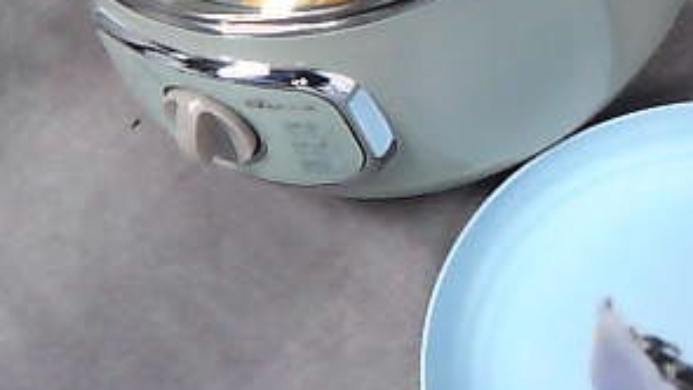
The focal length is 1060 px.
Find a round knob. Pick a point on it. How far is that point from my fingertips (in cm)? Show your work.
Where the fingertips would meet: at (271, 353), depth ≈ 13.4 cm
Round knob: at (214, 135), depth ≈ 38.2 cm
Ahead = object depth - fingertip depth = 38.2 - 13.4 = 24.8 cm
Right of the fingertips ≈ -2.1 cm
Down from the fingertips ≈ -3.1 cm
Straight-line distance = √(ahead² + right² + down²) = √(24.8² + (-2.1)² + (-3.1)²) = 25.1 cm
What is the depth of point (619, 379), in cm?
12.7
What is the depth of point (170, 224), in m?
0.471
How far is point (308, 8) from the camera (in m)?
0.331
